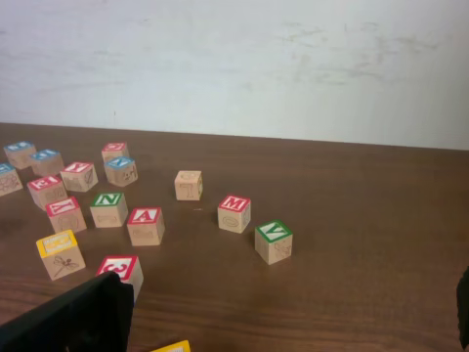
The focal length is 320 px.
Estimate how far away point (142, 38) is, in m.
0.558
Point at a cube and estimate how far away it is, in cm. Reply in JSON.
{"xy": [59, 249], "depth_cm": 29.9}
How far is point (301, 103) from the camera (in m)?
0.605
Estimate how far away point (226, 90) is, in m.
0.599
